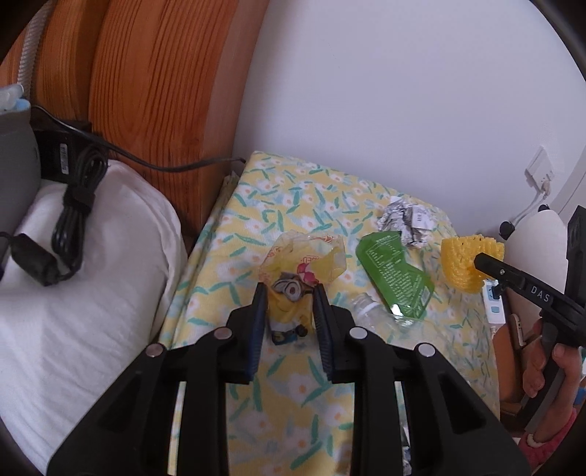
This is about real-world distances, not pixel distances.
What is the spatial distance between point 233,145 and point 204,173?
0.160 metres

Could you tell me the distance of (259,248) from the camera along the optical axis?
20.2cm

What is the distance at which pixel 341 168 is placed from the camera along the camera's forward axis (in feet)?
1.201

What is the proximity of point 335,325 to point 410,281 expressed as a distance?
0.151 meters

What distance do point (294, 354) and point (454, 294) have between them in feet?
0.787

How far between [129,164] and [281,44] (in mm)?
244

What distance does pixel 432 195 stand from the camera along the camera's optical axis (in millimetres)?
392

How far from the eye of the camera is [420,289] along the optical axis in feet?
0.636

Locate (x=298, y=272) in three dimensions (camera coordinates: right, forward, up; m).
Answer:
(0.005, 0.112, -0.017)

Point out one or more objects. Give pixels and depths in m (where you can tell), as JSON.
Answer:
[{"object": "white pillow", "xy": [92, 275]}, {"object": "varnished orange-brown wooden headboard", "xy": [147, 92], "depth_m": 0.130}]

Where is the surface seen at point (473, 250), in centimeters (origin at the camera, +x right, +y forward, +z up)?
(18.8, 17.2, -1.2)

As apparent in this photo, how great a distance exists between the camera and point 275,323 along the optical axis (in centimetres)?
11.2

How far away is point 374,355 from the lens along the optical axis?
6.2 centimetres

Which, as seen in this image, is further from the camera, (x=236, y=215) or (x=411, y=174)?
(x=411, y=174)

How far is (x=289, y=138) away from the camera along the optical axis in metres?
0.331

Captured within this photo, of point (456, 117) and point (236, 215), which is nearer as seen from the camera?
point (236, 215)

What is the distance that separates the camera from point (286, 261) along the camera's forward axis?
119 mm

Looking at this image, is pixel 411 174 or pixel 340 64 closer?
pixel 340 64
